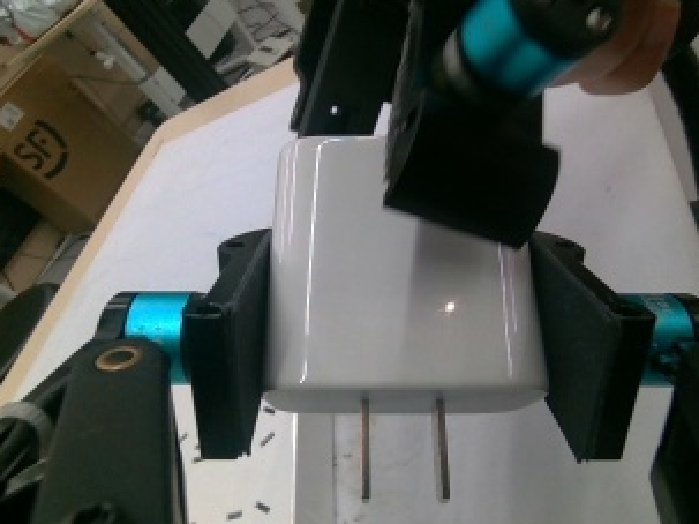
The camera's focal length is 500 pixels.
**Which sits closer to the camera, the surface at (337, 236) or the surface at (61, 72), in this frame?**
the surface at (337, 236)

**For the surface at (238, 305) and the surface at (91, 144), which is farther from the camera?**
the surface at (91, 144)

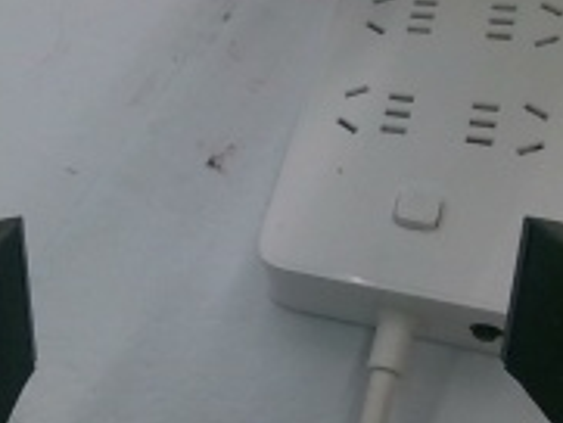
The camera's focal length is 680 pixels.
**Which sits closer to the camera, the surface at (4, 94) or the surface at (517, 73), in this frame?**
the surface at (517, 73)

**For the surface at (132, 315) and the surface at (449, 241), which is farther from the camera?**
the surface at (132, 315)

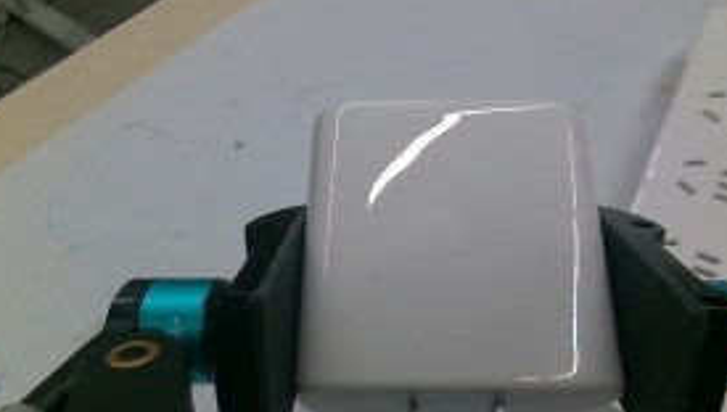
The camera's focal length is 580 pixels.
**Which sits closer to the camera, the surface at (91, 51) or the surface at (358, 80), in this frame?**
the surface at (358, 80)

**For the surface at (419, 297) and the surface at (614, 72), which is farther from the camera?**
the surface at (614, 72)

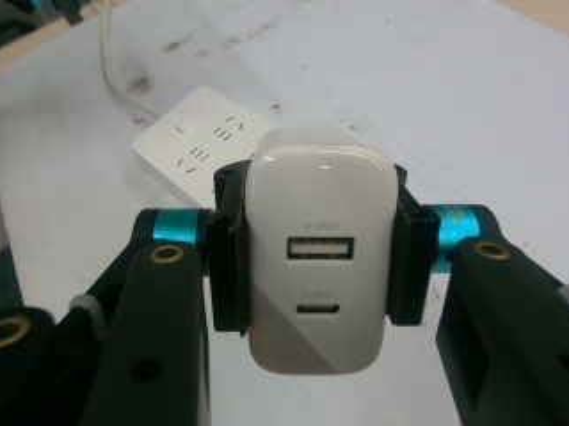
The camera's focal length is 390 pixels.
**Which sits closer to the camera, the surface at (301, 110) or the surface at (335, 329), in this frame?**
the surface at (335, 329)

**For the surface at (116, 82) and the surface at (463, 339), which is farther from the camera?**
the surface at (116, 82)

